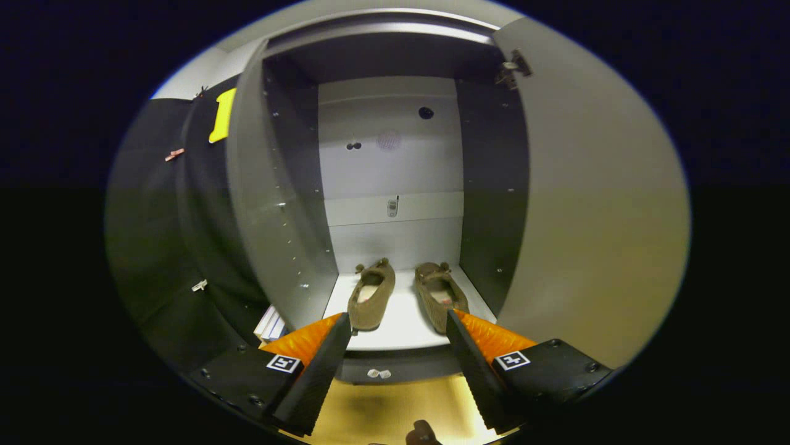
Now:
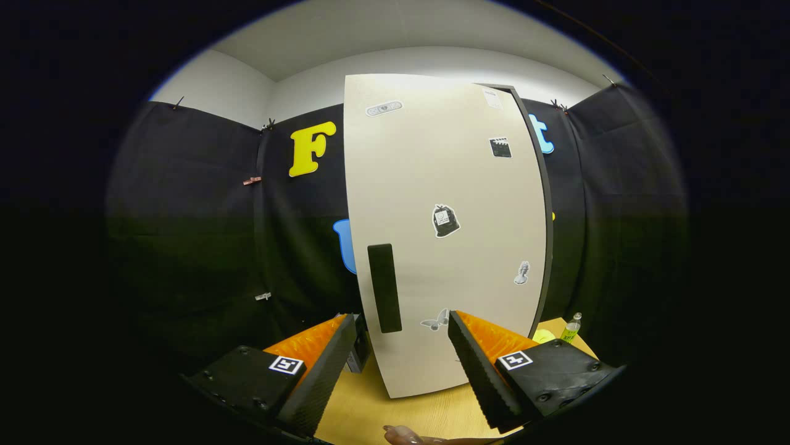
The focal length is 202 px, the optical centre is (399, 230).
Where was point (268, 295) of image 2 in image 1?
[203, 284]
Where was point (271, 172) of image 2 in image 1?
[193, 141]
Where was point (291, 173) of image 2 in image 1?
[211, 139]
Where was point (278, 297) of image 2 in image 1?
[215, 284]
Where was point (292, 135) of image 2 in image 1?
[219, 97]
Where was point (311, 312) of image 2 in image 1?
[250, 297]
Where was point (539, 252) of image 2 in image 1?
moved
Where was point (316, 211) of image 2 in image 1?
hidden
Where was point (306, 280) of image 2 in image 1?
[236, 263]
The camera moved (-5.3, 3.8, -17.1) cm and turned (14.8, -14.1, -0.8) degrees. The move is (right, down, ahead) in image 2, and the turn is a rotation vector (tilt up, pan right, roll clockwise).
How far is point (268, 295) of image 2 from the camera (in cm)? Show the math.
In image 1: (203, 284)
Lens distortion: too large to triangulate
Estimated depth ≈ 80.4 cm
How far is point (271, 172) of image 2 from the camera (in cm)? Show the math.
In image 1: (193, 141)
Lens distortion: too large to triangulate
Estimated depth ≈ 81.6 cm
